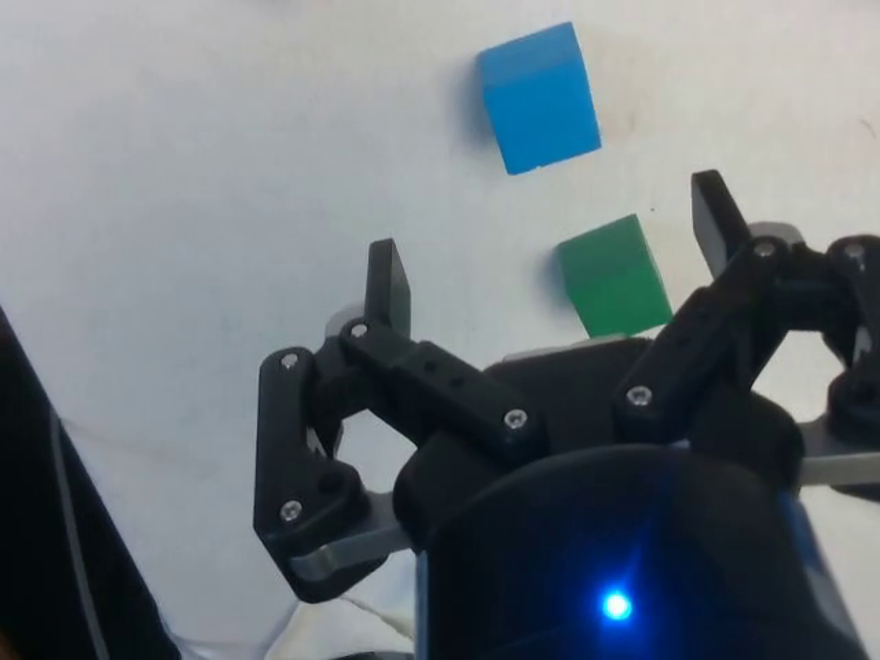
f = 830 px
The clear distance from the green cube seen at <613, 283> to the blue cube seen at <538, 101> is 7.9 cm.
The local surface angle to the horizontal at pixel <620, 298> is 22°.
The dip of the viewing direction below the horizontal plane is 52°.
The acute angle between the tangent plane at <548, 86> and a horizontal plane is 4°.
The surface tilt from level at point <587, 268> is 83°.
